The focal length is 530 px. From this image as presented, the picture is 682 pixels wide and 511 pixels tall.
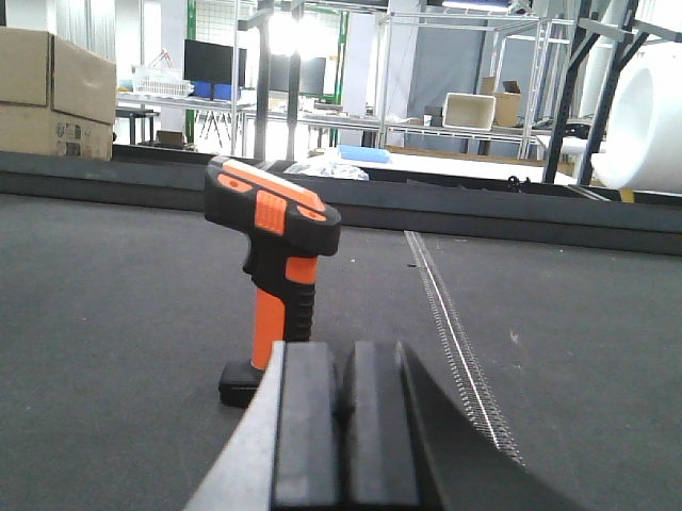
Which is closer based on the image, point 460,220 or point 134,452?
point 134,452

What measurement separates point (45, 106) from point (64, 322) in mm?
621

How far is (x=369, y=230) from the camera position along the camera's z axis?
965 mm

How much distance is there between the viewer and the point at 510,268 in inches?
31.92

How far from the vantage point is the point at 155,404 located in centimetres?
40.6

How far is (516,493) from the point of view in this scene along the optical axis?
73 mm

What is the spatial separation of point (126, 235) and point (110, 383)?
0.430 meters

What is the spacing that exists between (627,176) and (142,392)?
1.439 metres

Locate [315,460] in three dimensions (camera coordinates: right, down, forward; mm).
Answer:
(-4, 34, 82)

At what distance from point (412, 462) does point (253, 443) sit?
0.084 ft

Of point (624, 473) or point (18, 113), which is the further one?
point (18, 113)

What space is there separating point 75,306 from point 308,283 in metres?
0.300

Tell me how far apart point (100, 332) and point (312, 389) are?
0.469 meters

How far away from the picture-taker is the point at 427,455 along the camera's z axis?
7.9 cm

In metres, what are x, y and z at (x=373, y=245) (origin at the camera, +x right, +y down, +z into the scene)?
(0.057, 0.009, 0.874)

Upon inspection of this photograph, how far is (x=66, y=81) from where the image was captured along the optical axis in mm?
1031

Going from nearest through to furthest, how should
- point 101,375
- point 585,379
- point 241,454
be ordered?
point 241,454, point 101,375, point 585,379

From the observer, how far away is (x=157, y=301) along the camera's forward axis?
584 mm

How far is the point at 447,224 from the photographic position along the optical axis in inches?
38.57

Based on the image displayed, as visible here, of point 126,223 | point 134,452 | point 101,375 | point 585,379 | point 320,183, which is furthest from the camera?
point 320,183

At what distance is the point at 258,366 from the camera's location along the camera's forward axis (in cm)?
42.2

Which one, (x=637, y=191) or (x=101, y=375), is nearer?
(x=101, y=375)

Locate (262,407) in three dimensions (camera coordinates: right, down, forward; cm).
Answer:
(-1.3, 3.0, 9.4)
